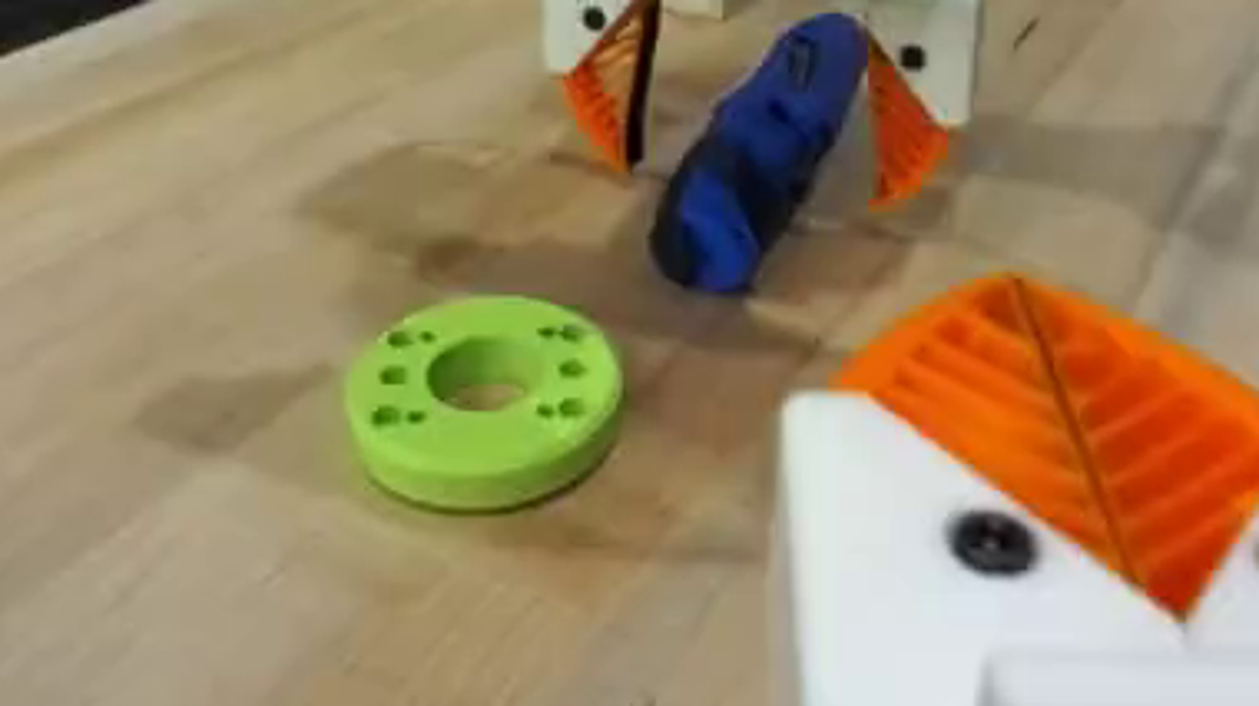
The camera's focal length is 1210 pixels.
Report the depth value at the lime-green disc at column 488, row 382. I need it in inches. About 16.3 in.
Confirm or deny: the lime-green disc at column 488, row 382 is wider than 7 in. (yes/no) No.
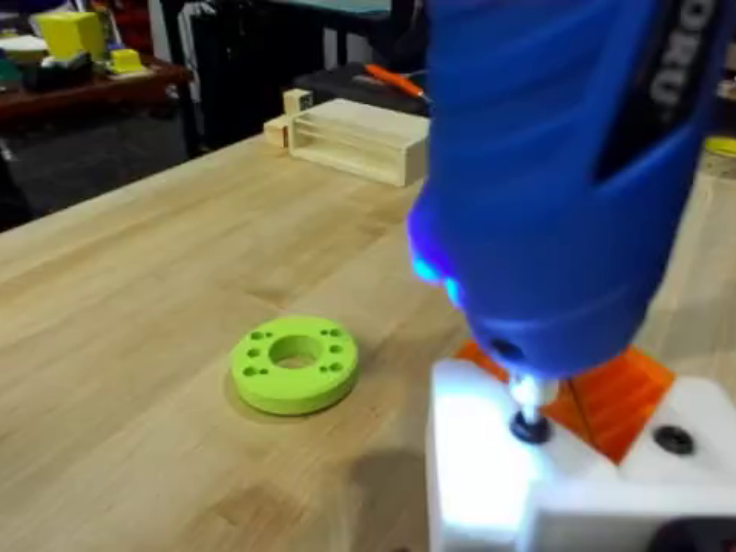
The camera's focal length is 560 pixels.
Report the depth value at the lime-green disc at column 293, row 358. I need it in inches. About 16.2 in.
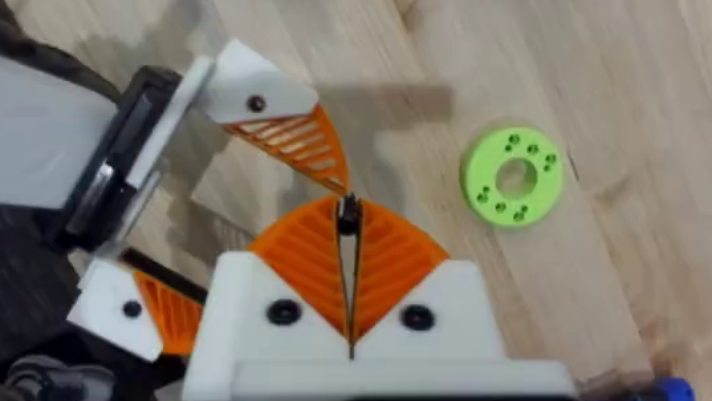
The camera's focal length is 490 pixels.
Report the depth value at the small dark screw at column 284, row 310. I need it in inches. About 5.6 in.
